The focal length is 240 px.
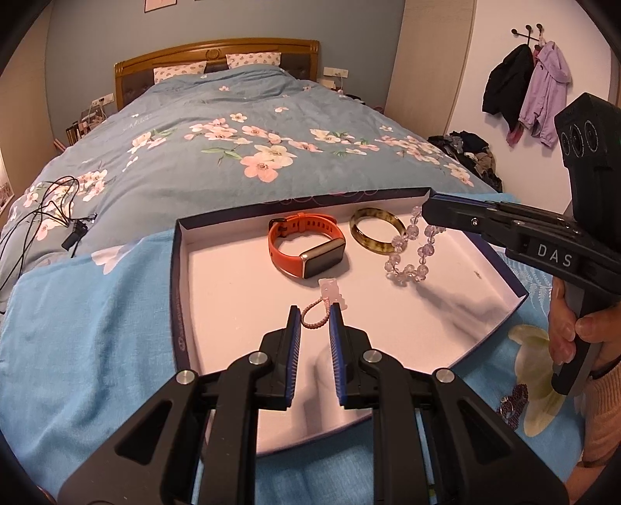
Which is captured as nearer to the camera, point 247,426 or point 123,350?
point 247,426

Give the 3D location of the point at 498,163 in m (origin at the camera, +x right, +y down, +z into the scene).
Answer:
(1.304, -0.613, 1.223)

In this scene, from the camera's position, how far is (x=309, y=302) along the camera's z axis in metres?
0.179

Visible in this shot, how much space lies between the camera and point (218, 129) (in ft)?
1.804

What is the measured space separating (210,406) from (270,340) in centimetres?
3.9

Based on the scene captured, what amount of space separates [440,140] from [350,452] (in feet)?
6.019

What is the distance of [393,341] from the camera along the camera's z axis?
0.162 meters

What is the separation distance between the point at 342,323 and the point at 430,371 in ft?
0.338

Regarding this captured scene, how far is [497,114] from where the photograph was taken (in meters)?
1.083

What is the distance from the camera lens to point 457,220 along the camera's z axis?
130 millimetres

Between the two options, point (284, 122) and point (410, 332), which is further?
point (284, 122)

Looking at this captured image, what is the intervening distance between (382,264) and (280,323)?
0.109m

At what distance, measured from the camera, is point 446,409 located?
50mm

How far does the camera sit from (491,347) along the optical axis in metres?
0.159

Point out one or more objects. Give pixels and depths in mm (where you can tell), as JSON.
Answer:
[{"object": "shallow white-lined tray", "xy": [233, 288], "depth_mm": 179}, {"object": "clear crystal bead bracelet", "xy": [411, 253]}, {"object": "orange smartwatch", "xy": [307, 249]}, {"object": "blue floral bed", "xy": [241, 128]}, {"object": "pink cord charm bracelet", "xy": [324, 301]}]

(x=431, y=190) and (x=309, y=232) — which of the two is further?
(x=431, y=190)

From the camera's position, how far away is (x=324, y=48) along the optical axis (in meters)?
1.599

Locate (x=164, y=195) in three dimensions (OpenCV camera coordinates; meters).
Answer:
(-0.250, -0.091, 0.337)
